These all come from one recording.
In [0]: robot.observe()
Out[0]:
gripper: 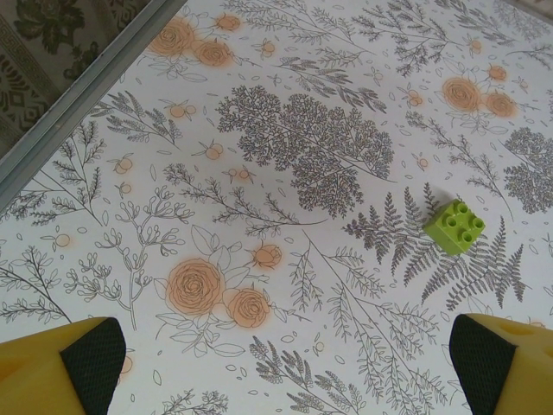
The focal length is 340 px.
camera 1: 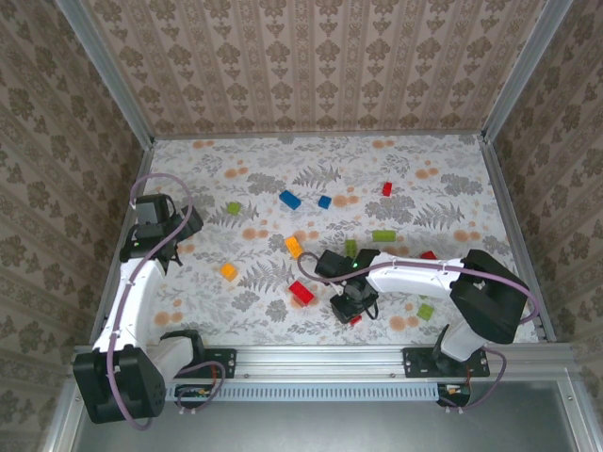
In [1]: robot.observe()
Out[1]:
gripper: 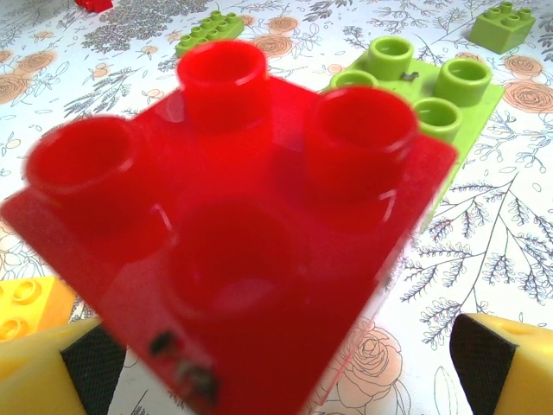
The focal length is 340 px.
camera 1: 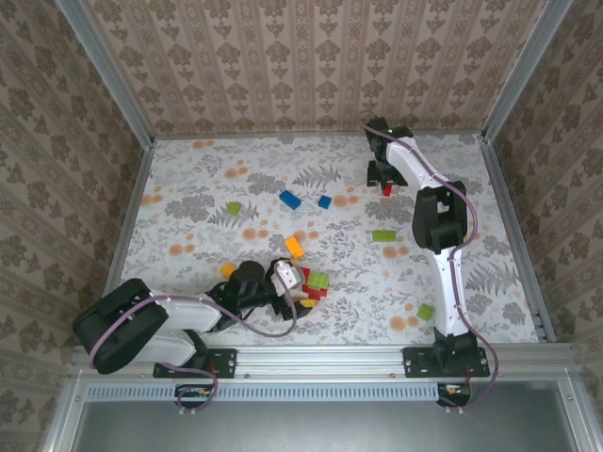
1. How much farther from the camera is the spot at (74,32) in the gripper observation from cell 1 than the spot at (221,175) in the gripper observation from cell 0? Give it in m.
0.05 m
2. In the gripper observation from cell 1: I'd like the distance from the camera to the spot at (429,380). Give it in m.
0.13 m
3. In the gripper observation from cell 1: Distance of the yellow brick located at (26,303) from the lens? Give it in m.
0.14 m
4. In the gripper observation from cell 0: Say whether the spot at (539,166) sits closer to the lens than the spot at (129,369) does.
no
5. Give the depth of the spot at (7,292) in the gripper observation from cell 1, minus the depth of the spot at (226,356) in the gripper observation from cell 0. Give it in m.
-0.09 m
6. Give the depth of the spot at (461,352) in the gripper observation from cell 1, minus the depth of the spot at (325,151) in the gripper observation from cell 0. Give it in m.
-0.20 m
